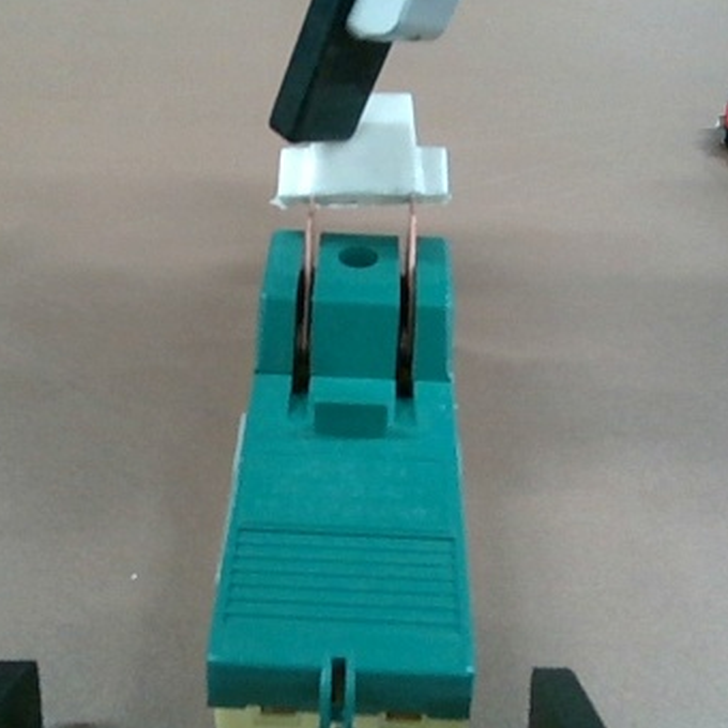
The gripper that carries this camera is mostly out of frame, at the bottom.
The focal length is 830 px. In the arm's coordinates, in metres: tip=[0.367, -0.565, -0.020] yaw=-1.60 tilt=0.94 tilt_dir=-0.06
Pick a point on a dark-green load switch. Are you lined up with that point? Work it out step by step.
Dark-green load switch: pixel (345, 523)
Going straight down, the gripper lands at: (286, 714)
Error right in the picture ≈ 0.011 m
Error up in the picture ≈ 0.013 m
Picture right, in the arm's axes = (cos(yaw), sin(yaw)) = (cos(-1.60), sin(-1.60)) = (-0.029, -1.000)
Picture up, in the arm's axes = (-sin(yaw), cos(yaw)) = (1.000, -0.029)
Move = error right · picture right + error up · picture up = 0.011 · (-0.029, -1.000) + 0.013 · (1.000, -0.029) = (0.013, -0.011) m
Target = tip + move = (0.367, -0.565) + (0.013, -0.011) = (0.380, -0.576) m
Distance to move = √(0.013² + (-0.011)²) = 0.017 m
Lined up (within 0.02 m)? 0.017 < 0.02, so yes
